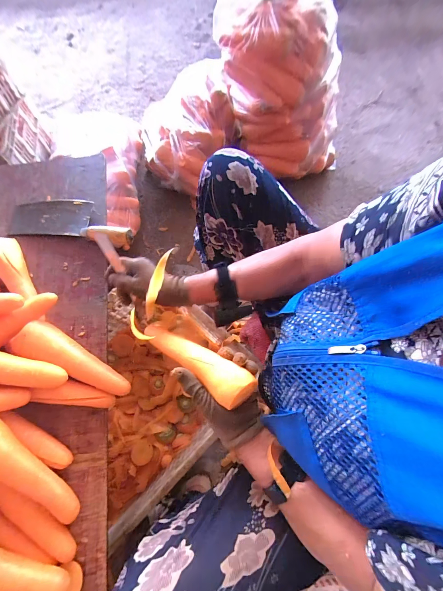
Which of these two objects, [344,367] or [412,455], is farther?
[344,367]

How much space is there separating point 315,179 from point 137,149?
657 millimetres

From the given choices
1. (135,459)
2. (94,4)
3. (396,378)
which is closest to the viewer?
(396,378)

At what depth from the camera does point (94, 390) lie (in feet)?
1.258

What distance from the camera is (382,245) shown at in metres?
0.275

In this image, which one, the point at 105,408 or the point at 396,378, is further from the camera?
the point at 105,408

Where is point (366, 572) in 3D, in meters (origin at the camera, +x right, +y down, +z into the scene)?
(0.147, 0.285, 0.239)

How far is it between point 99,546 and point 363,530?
0.357 m

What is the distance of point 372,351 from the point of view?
0.825 ft

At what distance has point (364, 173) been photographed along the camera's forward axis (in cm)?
99.7

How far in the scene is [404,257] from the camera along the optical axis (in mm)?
227

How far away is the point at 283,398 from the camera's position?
1.025 ft

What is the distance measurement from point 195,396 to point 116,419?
37.4cm

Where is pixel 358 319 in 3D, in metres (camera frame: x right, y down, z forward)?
(0.146, 0.030, 0.275)

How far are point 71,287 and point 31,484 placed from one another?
317 millimetres

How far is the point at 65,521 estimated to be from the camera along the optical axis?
0.322 meters

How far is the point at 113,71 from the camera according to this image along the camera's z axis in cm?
117.4

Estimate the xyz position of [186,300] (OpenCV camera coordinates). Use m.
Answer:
(-0.062, 0.015, 0.433)

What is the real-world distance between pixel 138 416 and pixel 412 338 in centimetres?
58.0

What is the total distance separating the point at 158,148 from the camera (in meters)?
0.812

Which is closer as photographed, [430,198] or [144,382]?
[430,198]

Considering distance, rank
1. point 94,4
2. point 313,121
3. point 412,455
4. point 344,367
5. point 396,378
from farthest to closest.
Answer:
point 94,4, point 313,121, point 344,367, point 396,378, point 412,455

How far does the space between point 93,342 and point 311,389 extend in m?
0.368
